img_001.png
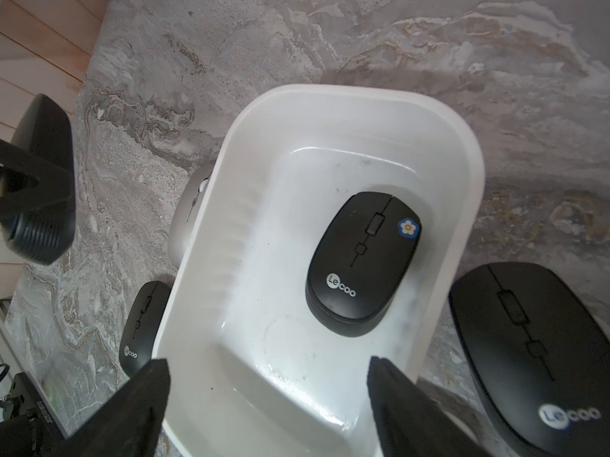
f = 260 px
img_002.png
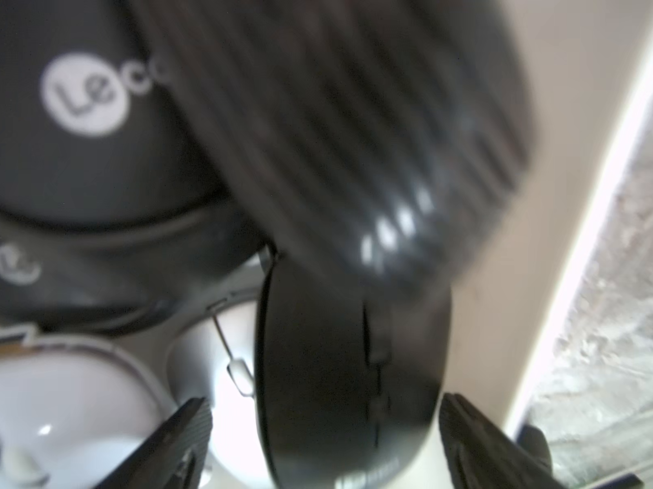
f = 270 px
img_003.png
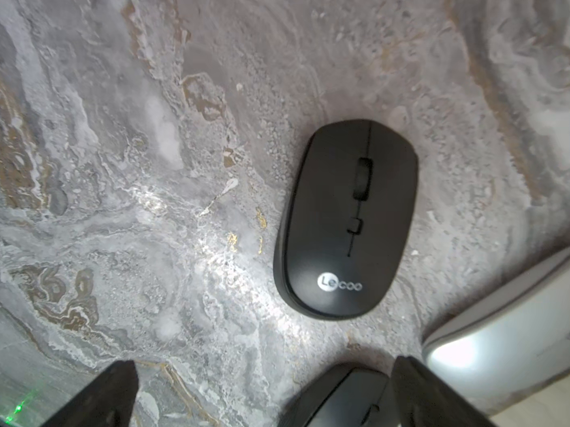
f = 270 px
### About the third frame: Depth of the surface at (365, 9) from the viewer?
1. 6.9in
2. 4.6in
2.

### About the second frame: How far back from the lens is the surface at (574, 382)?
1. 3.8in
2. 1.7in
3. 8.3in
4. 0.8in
3.

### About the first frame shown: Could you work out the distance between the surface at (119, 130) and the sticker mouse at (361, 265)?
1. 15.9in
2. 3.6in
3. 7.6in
1.

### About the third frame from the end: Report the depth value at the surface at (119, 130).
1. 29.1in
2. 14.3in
2.

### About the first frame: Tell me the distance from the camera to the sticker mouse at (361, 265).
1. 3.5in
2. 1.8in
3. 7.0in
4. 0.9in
3.

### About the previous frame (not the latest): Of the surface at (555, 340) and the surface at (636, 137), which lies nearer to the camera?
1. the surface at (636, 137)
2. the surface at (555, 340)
1.

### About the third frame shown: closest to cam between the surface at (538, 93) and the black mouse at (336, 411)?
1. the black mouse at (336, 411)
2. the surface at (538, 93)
2.

